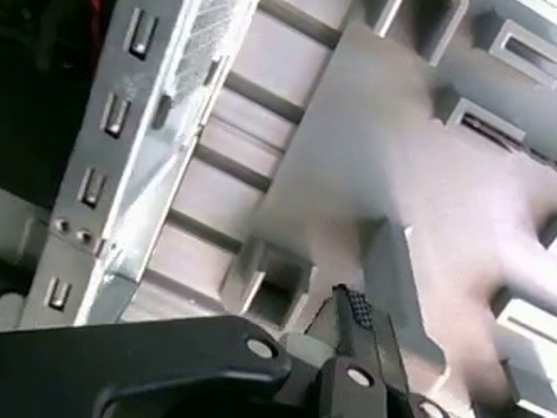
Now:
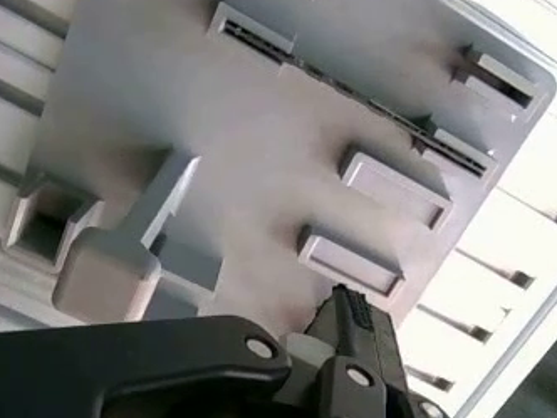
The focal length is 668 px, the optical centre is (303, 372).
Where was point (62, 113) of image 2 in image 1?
[287, 188]
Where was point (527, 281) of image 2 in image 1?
out of view
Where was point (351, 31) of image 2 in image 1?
out of view
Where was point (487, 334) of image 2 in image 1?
out of view
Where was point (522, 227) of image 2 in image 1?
out of view
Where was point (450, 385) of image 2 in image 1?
out of view
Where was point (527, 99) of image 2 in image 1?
out of view
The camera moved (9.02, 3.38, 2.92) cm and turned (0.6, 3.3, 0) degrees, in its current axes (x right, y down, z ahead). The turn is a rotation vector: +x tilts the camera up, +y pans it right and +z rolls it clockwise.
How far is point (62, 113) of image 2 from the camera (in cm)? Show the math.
In image 1: (287, 188)
Lens distortion: small
Without the rotation = (287, 188) rotated by (-0.6, -3.3, 0) degrees = (249, 195)
Parallax in x = 249 − 62 = 187 px
Pixels from centre = 249 − 303 = -54 px
Depth = (focal length × move right − pixels from centre × move ahead) ÷ parallax = (668 × 9.02 − (-54) × 2.92) ÷ 187 = (6025.36 − (-157.68)) ÷ 187 = 6183.04 ÷ 187 = 33.1 cm
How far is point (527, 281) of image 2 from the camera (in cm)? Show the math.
In image 1: out of view, so can't triangulate
Depth by eye ≈ 37.9 cm
